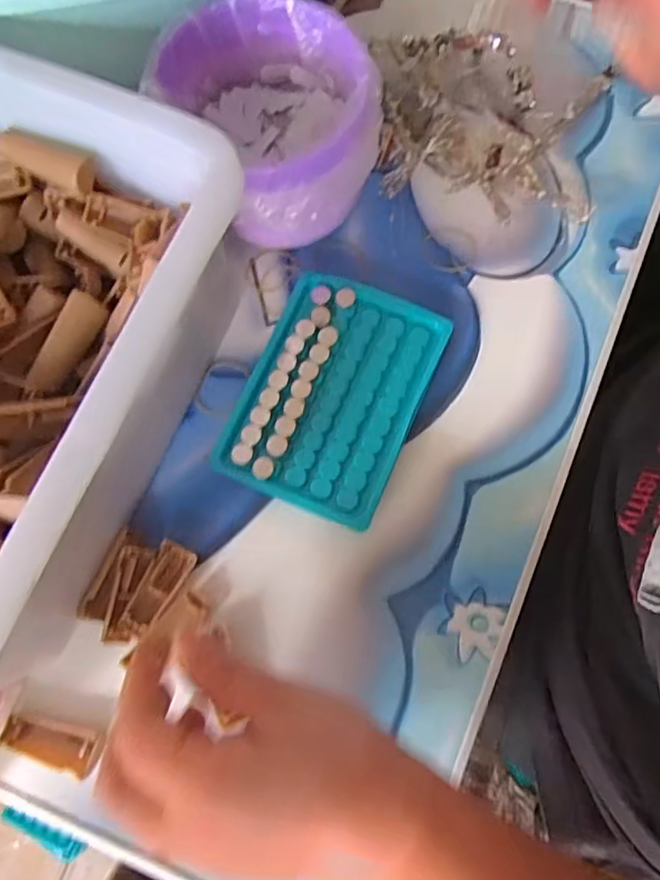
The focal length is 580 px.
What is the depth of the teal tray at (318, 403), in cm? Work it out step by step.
Edge pixels: (377, 290), (286, 504)
True size ≈ 13.2 cm
Size in the image = √((377 - 286)² + (504 - 290)²) = 233 px
Distance = focal length · true size / size in the image = 580 · 13.2 / 233 = 32.9 cm
